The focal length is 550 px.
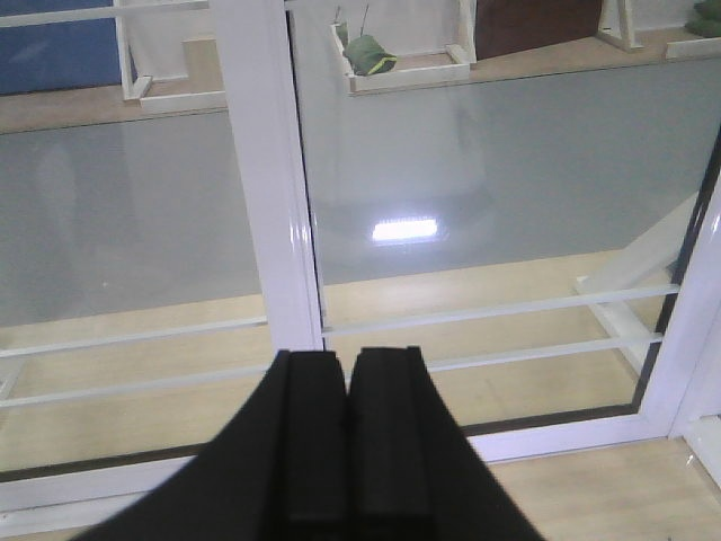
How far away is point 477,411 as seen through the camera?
1.038m

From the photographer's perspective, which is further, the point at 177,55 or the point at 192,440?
the point at 192,440

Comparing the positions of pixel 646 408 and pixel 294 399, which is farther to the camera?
pixel 646 408

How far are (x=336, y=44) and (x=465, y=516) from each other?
1.946ft

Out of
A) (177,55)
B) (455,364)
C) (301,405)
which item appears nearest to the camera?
(301,405)

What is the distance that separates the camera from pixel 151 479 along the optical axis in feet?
3.321

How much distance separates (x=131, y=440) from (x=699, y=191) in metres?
1.001

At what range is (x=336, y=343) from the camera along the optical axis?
87.1 cm

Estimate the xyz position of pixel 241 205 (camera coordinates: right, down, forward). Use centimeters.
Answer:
(-14.6, -5.4, 69.3)

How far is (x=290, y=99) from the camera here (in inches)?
23.80

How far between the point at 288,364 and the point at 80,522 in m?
1.155

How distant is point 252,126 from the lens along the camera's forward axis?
2.024ft

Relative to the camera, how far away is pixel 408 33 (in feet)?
1.989

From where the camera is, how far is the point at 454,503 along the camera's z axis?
72 mm

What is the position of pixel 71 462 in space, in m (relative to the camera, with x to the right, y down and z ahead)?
(-0.506, 0.378, 0.972)

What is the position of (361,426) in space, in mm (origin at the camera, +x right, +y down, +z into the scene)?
(1, 29, 88)

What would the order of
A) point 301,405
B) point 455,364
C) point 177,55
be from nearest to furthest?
point 301,405
point 177,55
point 455,364

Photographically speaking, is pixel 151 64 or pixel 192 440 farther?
pixel 192 440

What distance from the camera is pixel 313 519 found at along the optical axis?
0.241 feet

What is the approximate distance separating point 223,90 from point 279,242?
0.207m

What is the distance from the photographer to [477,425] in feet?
3.478

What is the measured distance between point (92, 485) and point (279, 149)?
0.765m

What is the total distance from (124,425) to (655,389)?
956 millimetres
